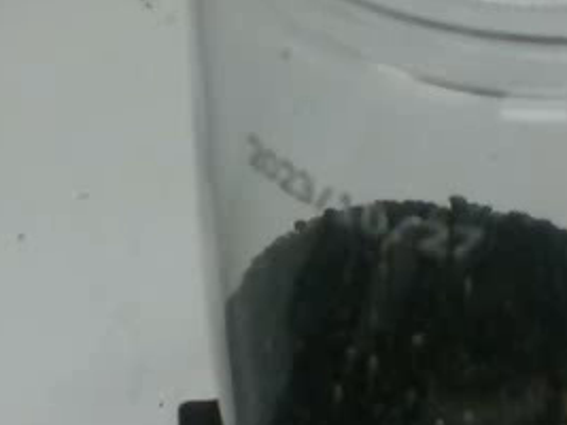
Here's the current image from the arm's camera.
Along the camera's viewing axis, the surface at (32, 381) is 18.5 inches out.
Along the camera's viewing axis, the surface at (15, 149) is 21.6 inches out.
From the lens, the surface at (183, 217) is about 19.1 inches away.
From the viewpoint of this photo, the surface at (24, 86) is 22.5 inches away.
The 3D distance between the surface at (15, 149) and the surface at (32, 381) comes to 4.8 inches.
